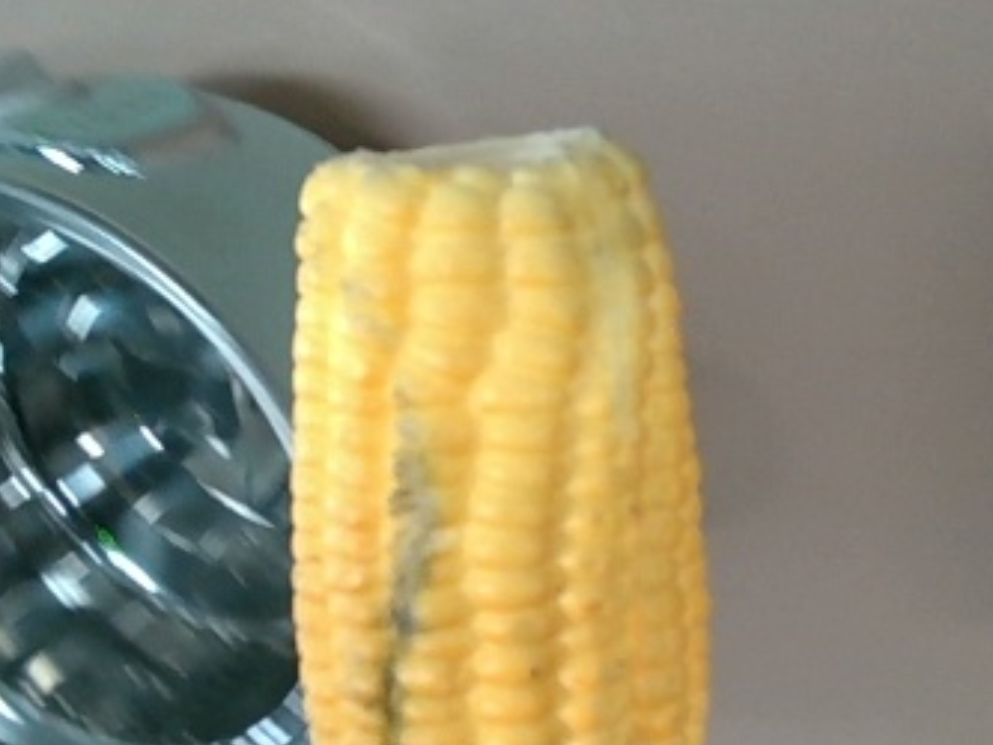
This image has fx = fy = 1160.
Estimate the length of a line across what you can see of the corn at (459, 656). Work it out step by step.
True span ~ 4.3 cm
Endpoints: (302, 667), (704, 639)
Apparent span = sqrt((704 - 302)**2 + (667 - 639)**2) = 403 px
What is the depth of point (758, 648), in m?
0.47
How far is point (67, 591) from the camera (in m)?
0.45
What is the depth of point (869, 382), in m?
0.40
